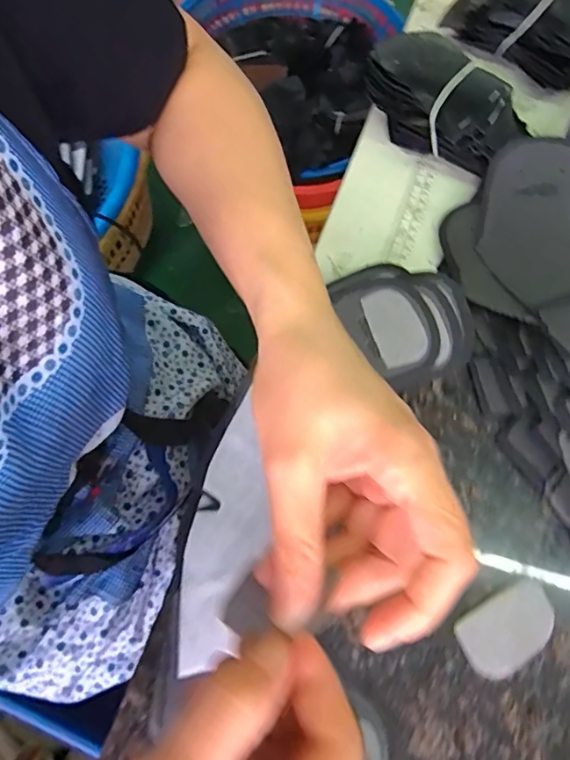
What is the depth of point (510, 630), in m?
0.292
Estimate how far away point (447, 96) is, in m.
0.421
